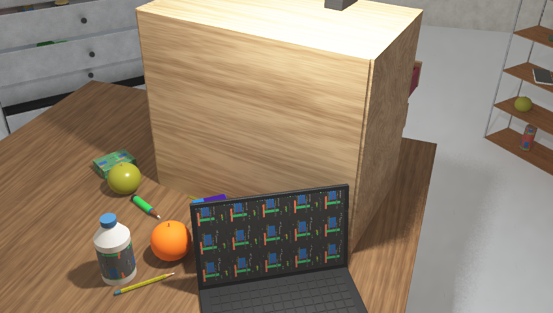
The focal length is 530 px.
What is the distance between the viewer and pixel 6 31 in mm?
2364

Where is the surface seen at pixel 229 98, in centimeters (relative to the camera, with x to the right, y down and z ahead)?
(-9.4, -11.7, 107.0)

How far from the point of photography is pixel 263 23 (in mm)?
1015

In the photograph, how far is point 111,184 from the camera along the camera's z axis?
1.248 meters

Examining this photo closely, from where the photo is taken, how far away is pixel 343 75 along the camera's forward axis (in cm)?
91.7

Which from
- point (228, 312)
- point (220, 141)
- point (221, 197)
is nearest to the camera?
point (228, 312)

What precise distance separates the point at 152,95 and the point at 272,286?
495 millimetres

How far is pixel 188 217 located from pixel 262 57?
438mm

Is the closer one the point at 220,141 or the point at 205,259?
the point at 205,259

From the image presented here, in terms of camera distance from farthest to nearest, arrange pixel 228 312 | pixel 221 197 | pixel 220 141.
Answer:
1. pixel 220 141
2. pixel 221 197
3. pixel 228 312

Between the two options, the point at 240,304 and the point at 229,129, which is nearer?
the point at 240,304

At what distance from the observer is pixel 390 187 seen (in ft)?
4.336

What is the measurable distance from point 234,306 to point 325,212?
0.805ft

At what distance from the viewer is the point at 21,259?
3.600 feet

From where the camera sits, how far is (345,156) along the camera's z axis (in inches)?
39.34

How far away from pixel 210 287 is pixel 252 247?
0.380 feet

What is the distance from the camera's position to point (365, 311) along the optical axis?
982 millimetres

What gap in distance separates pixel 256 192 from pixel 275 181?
0.065 metres

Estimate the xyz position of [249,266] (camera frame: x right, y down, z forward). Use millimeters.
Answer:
(-52, 213, 1023)

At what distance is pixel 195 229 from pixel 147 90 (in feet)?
1.226

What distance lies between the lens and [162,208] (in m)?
1.241

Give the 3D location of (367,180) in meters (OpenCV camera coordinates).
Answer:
(0.185, 0.048, 1.074)

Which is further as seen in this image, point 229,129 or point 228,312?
point 229,129
